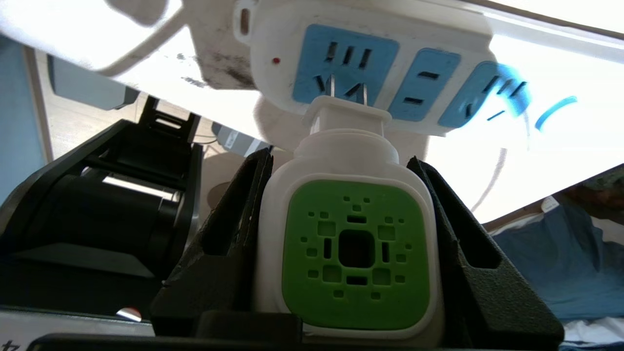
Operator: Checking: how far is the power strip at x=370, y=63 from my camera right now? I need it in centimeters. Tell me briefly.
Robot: Relative to the camera, the power strip at x=370, y=63 sits at a depth of 11.8 cm.
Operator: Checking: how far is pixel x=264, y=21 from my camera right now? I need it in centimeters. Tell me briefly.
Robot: Relative to the camera, pixel x=264, y=21 sits at a depth of 10.6 cm.
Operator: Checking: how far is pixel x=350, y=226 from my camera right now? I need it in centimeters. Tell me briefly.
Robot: Relative to the camera, pixel x=350, y=226 sits at a depth of 7.9 cm.
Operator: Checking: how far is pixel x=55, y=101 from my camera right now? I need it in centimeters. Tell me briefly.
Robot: Relative to the camera, pixel x=55, y=101 sits at a depth of 112.2 cm.
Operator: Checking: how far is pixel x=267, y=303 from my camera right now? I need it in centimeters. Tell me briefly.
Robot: Relative to the camera, pixel x=267, y=303 sits at a depth of 7.6 cm.
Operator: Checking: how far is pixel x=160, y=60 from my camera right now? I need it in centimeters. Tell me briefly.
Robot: Relative to the camera, pixel x=160, y=60 sits at a depth of 15.1 cm.
